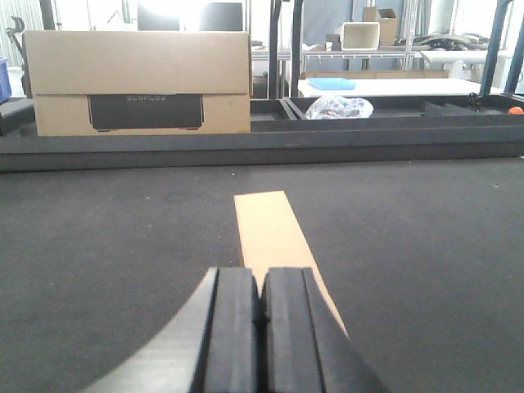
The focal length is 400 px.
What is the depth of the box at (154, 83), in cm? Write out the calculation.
Real span ~ 46.6 cm
Edges: (31, 83), (250, 83)
Apparent span = 250 - 31 = 219 px
Depth = focal length * real span / apparent span = 400 * 46.6 / 219 = 85.1 cm
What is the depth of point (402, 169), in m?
0.921
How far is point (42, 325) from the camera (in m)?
0.452
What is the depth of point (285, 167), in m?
0.937
